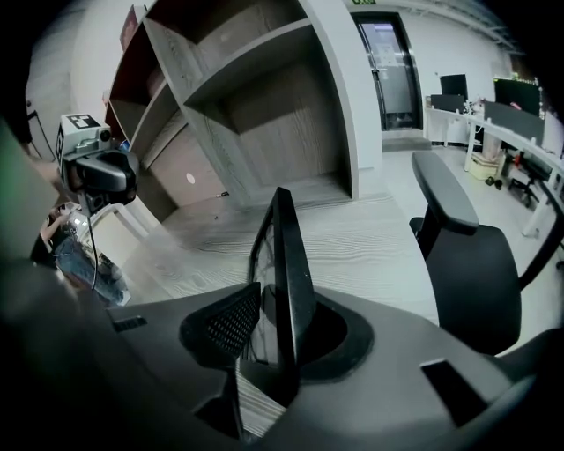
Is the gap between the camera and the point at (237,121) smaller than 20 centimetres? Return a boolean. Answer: False
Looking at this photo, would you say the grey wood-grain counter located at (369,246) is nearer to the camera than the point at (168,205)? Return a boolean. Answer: True
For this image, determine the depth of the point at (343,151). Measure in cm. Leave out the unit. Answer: 28.2
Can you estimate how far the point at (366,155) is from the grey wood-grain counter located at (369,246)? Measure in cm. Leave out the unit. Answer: 25.0
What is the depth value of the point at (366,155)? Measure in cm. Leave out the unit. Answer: 27.3
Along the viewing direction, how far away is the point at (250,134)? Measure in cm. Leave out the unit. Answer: 31.3
